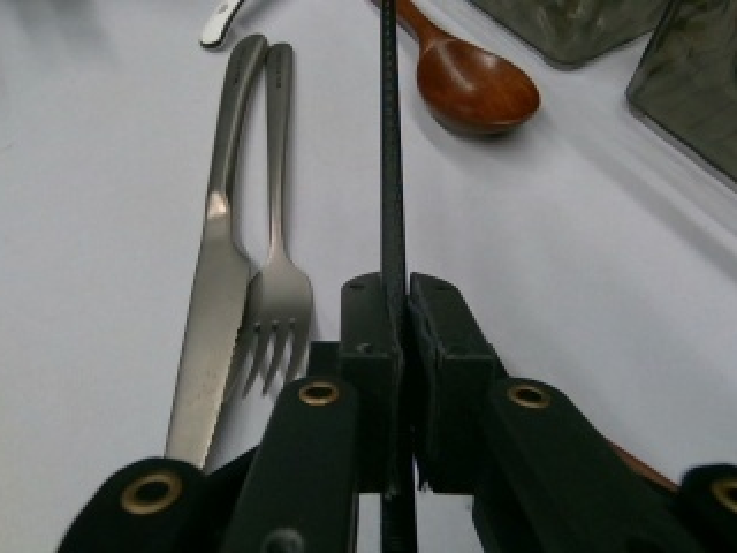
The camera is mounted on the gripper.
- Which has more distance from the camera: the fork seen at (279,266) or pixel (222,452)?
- the fork seen at (279,266)
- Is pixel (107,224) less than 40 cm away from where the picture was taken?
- yes
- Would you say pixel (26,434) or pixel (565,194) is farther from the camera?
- pixel (565,194)
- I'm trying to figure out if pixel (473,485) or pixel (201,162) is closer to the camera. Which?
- pixel (473,485)
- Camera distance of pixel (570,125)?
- 21 cm
